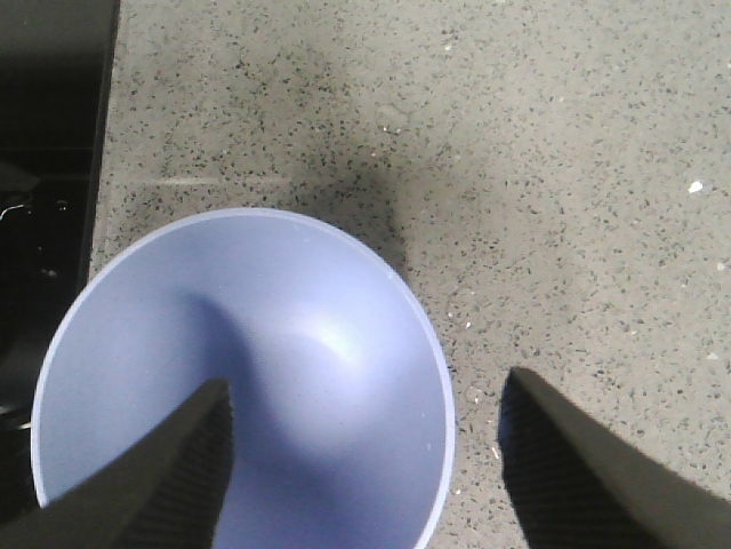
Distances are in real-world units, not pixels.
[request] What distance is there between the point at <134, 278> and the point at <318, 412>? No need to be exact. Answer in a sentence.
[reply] Taking depth into account, the point at <134, 278> and the point at <318, 412> are 10 centimetres apart.
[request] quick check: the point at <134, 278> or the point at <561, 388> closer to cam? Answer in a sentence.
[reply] In this photo, of the point at <134, 278> and the point at <561, 388>, the one closer to the camera is the point at <134, 278>.
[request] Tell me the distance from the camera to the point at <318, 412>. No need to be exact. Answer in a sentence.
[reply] By my estimate, the point at <318, 412> is 25 centimetres from the camera.
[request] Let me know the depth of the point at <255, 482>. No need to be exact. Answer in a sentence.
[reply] The point at <255, 482> has a depth from the camera of 24 centimetres.
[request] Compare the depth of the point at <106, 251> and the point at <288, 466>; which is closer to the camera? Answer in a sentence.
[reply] In this photo, of the point at <106, 251> and the point at <288, 466>, the one closer to the camera is the point at <288, 466>.
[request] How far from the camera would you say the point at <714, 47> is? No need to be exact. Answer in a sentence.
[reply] Looking through the camera, the point at <714, 47> is about 27 centimetres away.
